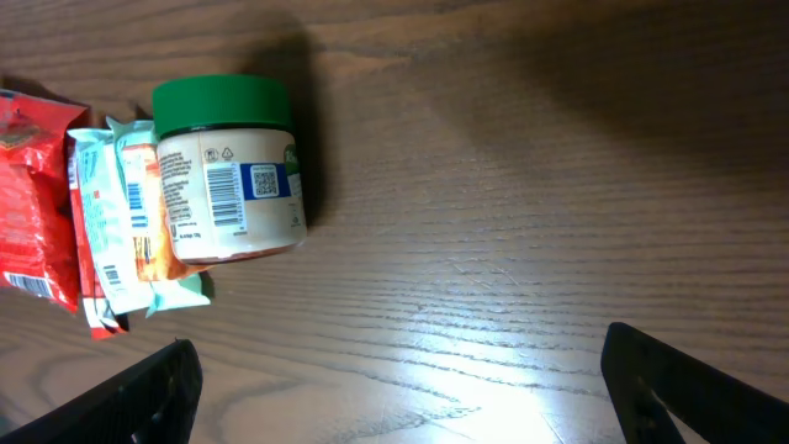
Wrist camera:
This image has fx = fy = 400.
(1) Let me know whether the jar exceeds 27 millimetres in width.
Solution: Yes.
